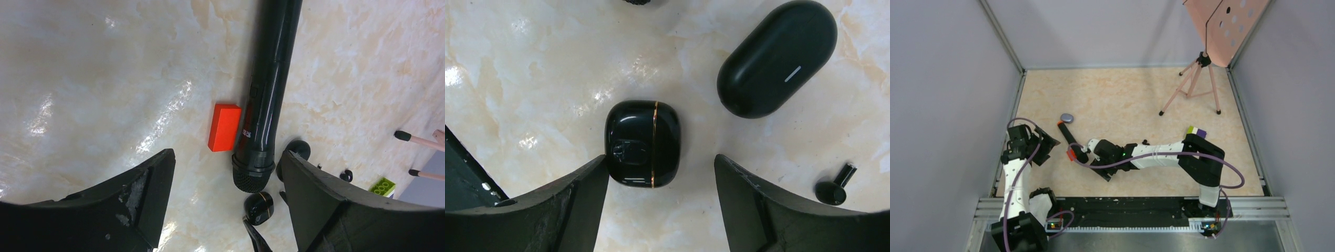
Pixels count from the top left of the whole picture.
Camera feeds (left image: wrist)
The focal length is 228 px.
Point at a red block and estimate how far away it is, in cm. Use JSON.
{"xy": [224, 127], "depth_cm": 23.6}
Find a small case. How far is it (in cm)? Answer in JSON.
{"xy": [258, 206], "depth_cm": 32.2}
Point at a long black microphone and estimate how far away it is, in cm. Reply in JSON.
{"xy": [267, 89], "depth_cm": 21.8}
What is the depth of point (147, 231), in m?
0.102
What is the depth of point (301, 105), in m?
0.304
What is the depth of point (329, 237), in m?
0.077
